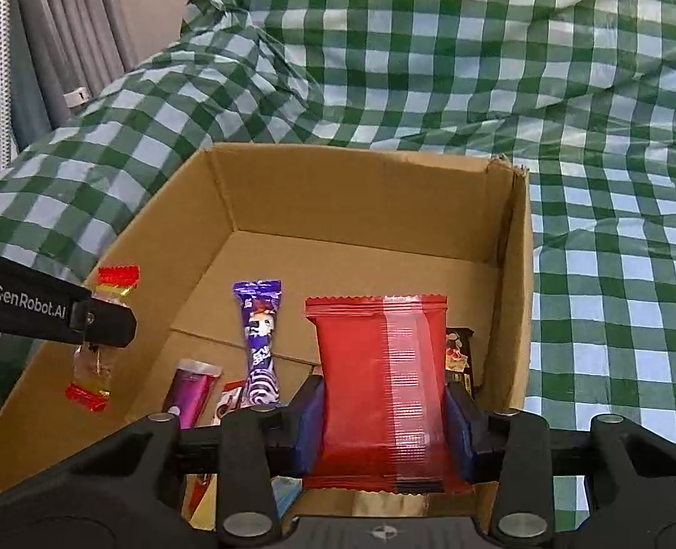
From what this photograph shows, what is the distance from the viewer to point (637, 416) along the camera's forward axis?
0.283 metres

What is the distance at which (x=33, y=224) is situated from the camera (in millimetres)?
320

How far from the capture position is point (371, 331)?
0.138m

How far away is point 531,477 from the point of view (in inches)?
2.58

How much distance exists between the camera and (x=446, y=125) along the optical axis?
0.552 meters

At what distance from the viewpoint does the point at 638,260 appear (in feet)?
1.270

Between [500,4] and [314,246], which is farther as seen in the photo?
[500,4]

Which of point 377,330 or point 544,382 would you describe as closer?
point 377,330

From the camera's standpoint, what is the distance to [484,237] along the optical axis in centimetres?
36.5

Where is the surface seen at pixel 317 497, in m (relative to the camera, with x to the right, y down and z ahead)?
(-0.015, 0.135, 0.261)

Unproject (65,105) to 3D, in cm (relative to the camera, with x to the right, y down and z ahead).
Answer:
(-51.2, -30.9, 71.8)

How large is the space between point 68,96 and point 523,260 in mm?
818

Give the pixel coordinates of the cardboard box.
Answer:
(516,299)

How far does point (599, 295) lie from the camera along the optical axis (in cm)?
37.1

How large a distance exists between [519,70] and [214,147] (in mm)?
378

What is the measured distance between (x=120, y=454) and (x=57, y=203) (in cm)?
33.9

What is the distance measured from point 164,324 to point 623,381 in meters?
0.374
